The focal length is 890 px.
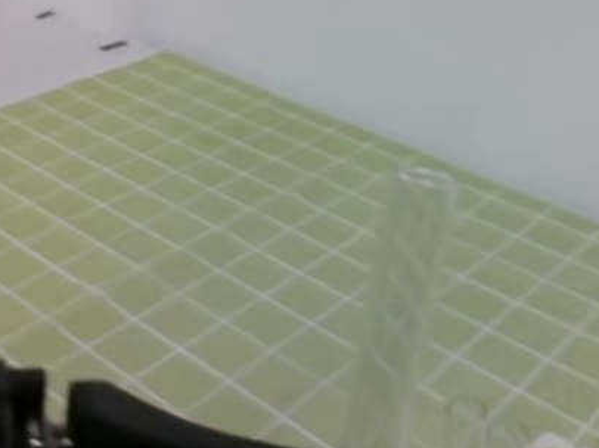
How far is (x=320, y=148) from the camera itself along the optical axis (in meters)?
0.849

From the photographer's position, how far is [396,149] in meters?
0.848

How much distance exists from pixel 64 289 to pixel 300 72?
0.369 metres

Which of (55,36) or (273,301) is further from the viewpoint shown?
(55,36)

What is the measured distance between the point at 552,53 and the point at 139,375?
40.7 cm

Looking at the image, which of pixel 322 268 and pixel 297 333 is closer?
pixel 297 333

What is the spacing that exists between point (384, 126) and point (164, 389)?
39.5 centimetres

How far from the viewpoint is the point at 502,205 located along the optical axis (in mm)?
762

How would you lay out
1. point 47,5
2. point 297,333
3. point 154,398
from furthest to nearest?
point 47,5
point 297,333
point 154,398

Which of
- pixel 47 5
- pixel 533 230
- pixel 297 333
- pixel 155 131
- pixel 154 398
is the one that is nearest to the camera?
pixel 154 398

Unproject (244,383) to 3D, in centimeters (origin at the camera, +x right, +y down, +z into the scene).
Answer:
(-3.5, 10.2, 57.6)

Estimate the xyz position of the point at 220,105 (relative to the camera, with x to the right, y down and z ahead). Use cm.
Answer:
(-8.1, -12.2, 92.5)

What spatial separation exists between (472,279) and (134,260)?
25.7cm

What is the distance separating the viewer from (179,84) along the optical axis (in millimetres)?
968

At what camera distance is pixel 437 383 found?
22.67 inches

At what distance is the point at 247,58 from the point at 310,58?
3.69 inches

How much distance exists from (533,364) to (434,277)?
10.4 centimetres

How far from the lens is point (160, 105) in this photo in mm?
924

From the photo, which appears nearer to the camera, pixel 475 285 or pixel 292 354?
pixel 292 354

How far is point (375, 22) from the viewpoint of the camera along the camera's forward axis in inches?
32.38

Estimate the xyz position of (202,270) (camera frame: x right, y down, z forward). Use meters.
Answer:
(-0.073, 0.035, 0.681)

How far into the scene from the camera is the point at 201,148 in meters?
0.848

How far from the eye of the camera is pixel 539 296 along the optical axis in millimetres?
654
